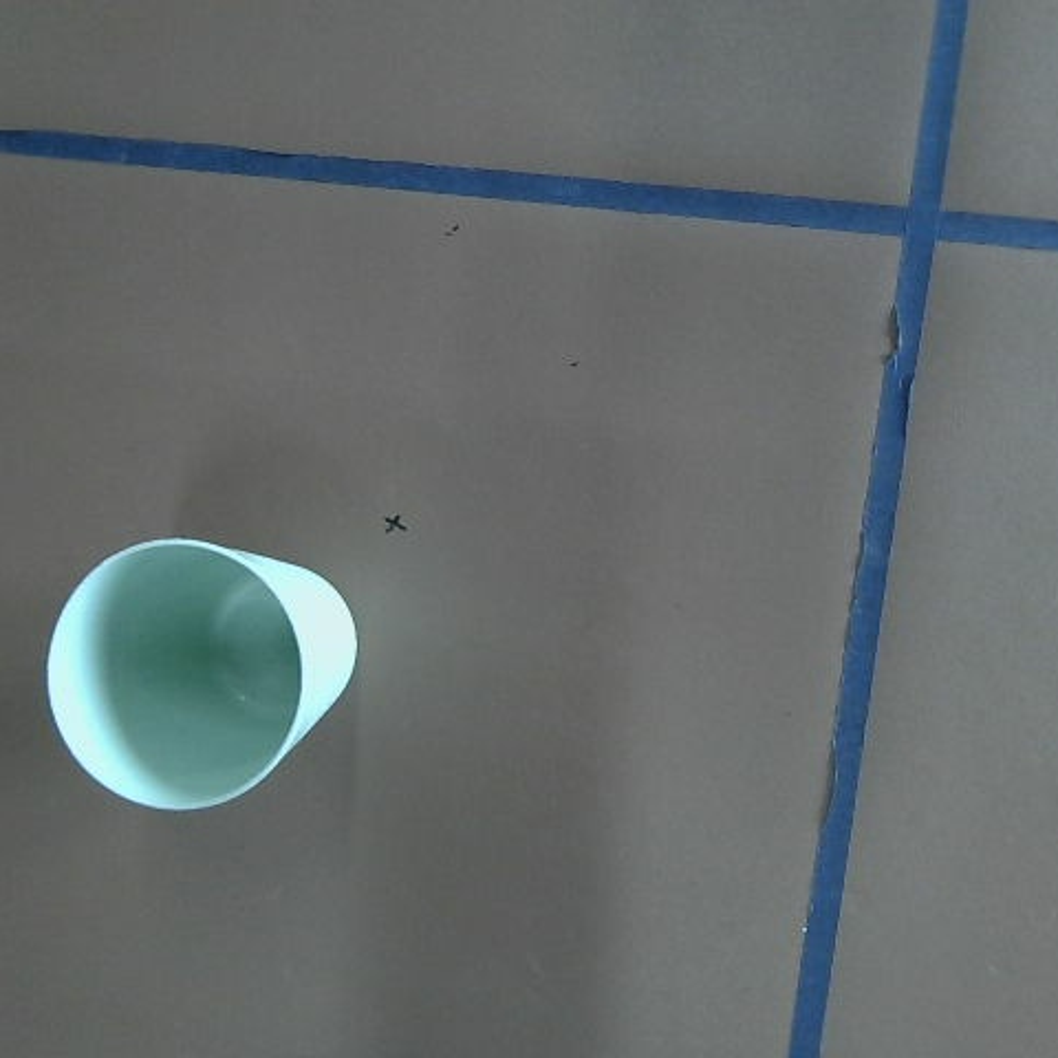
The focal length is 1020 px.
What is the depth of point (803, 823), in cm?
34.5
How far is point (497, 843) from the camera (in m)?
0.36
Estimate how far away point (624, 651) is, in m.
0.35
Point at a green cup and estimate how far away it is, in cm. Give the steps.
Position in the image: (201, 655)
Edges: (162, 807), (229, 548)
Span in pixels = sqrt((229 - 162)^2 + (807 - 548)^2) = 268 px
True span ≈ 8.6 cm
Distance = focal length * true span / span in pixels = 1020 * 8.6 / 268 = 32.7 cm
